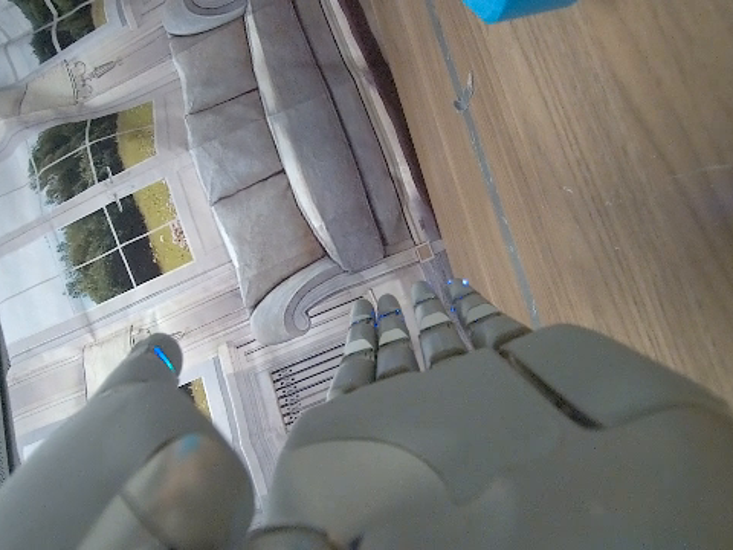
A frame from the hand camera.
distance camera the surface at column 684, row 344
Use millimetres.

150

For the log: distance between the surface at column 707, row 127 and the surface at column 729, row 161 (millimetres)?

12

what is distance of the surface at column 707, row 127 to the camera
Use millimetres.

120

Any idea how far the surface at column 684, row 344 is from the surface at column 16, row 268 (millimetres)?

929

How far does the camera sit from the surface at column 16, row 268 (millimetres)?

611

